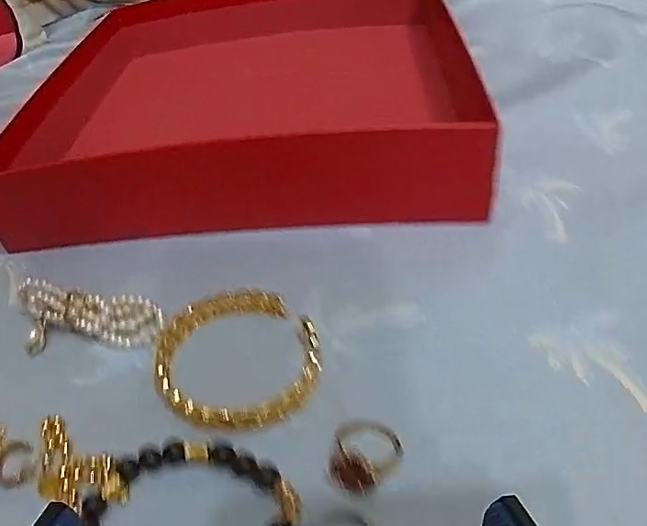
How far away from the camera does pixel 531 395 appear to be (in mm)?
176

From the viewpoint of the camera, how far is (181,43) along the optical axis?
42.7 cm

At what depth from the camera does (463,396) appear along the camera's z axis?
17.8 centimetres

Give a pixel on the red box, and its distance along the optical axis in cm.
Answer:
[245, 193], 23.8 cm

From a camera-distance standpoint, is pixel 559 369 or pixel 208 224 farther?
pixel 208 224

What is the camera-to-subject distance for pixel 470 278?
8.58 inches

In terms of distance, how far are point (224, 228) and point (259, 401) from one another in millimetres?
95

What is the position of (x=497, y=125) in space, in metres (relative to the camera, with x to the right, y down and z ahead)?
(0.067, -0.055, 0.209)

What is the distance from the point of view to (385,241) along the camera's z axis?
0.24 meters

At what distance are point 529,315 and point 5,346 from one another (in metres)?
0.21

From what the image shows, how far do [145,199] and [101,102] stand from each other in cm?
18.8

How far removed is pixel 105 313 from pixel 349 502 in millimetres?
120

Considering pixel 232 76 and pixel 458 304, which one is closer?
pixel 458 304

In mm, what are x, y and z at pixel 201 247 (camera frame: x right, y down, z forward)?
(-54, -8, 248)

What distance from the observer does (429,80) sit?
1.126 feet

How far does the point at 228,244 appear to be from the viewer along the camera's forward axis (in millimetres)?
247

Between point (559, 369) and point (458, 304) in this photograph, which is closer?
point (559, 369)

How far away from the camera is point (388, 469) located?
6.31 inches
